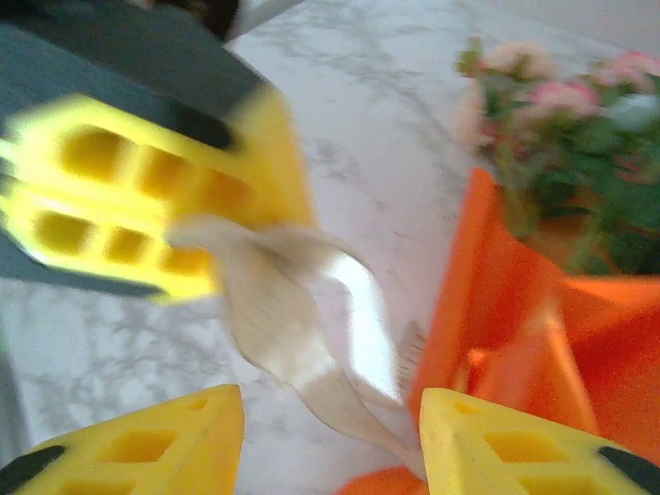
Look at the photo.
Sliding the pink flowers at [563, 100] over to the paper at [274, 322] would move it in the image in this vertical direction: down.
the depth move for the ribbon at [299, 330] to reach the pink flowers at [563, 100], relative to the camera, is farther
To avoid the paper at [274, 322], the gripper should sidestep right.
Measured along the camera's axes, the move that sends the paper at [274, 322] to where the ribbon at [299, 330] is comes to 0.2 in right, 0.1 in down and 0.1 in forward.
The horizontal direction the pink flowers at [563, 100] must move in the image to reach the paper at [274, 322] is left.
